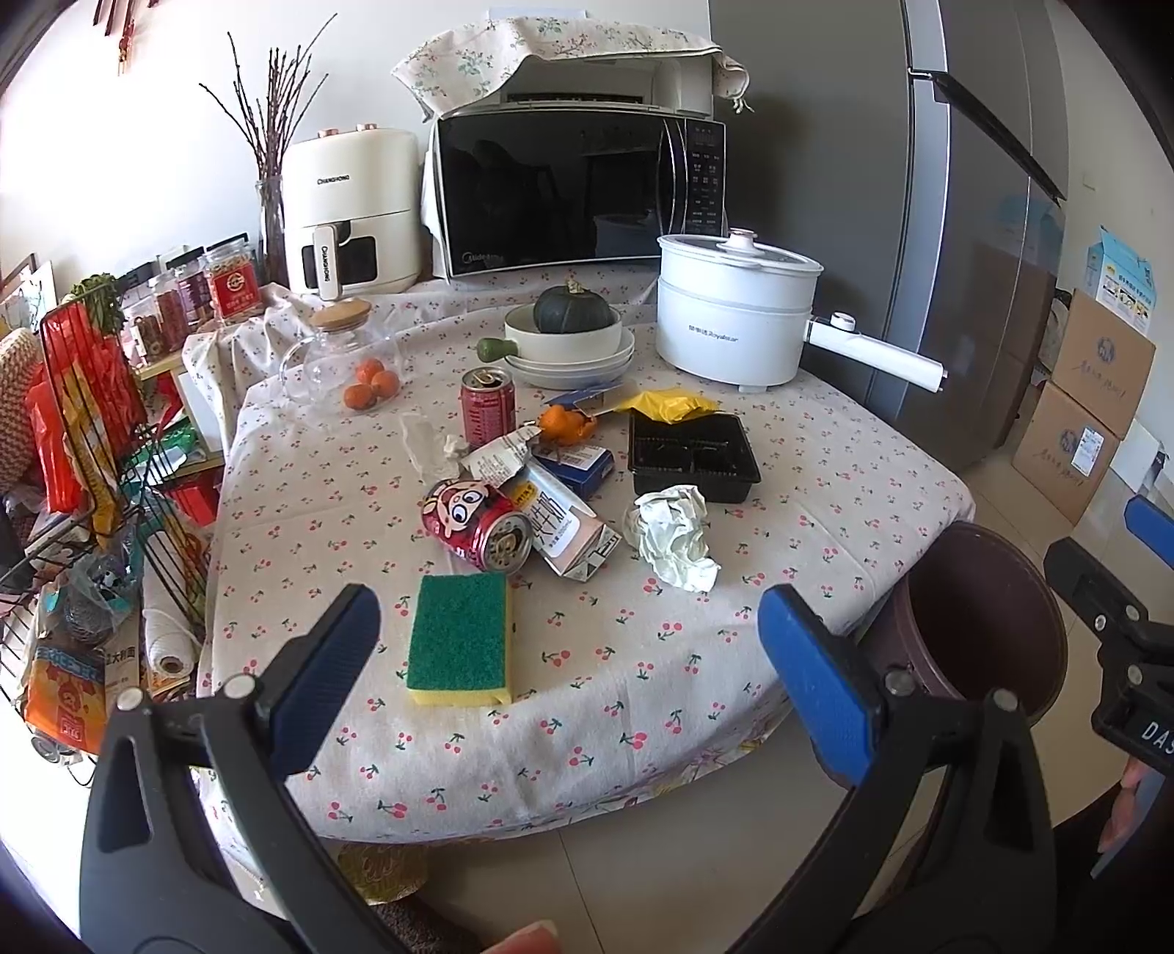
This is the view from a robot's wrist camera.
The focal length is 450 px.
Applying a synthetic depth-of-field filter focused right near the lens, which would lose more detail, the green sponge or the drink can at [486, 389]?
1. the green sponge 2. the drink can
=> 2
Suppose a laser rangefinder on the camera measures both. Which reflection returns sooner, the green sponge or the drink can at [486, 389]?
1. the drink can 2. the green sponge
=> 2
